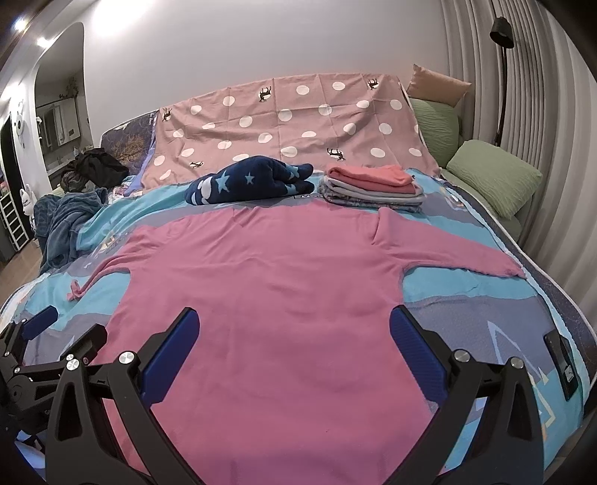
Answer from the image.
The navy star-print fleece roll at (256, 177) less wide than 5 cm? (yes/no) No.
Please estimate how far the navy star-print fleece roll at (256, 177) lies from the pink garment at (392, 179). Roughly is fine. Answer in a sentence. As the crow flies, the navy star-print fleece roll at (256, 177) to the pink garment at (392, 179) is 29 cm.
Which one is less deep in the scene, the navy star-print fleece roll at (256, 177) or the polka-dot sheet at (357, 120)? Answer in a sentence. Of the navy star-print fleece roll at (256, 177) and the polka-dot sheet at (357, 120), nearest the camera position is the navy star-print fleece roll.
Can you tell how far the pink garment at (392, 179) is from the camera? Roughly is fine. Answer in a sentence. Along the camera's viewing axis, the pink garment at (392, 179) is 45 cm out.
